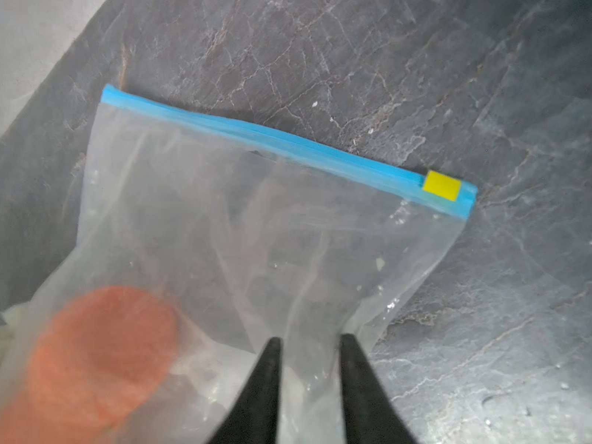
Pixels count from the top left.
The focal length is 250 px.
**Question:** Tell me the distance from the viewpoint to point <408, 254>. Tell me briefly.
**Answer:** The distance between the lens and point <408, 254> is 5 in.

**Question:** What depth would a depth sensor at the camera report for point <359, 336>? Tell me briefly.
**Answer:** The scene depth at point <359, 336> is 5 in.

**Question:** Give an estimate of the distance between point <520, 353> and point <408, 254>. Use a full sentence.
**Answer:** A straight line from point <520, 353> to point <408, 254> would be 2 in long.

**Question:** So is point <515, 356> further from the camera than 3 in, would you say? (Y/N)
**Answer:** Y.

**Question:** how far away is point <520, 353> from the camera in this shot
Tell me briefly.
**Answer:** Looking through the camera, point <520, 353> is about 4 in away.

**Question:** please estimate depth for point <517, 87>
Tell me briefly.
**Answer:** The depth of point <517, 87> is 4 in.

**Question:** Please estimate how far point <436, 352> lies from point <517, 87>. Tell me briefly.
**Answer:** The distance of point <436, 352> from point <517, 87> is about 4 in.

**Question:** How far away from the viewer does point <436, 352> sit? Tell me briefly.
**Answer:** Measured from the camera, point <436, 352> is 4 in away.

